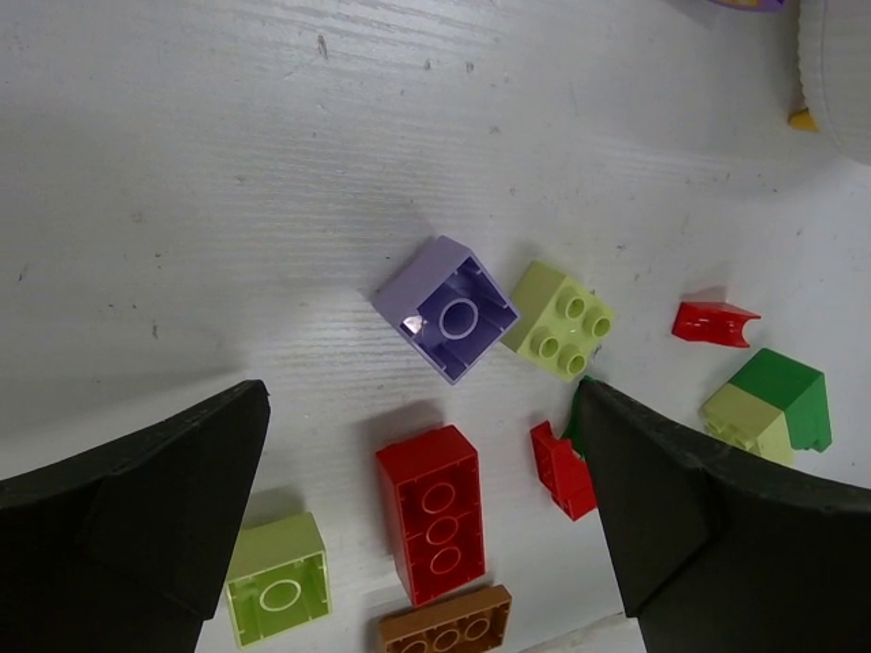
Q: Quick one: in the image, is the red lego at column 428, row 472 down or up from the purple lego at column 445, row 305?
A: down
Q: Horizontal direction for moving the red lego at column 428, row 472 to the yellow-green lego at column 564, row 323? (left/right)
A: right
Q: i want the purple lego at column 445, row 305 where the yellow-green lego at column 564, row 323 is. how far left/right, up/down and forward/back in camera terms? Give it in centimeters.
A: right 4.1, then down 0.5, then forward 2.8
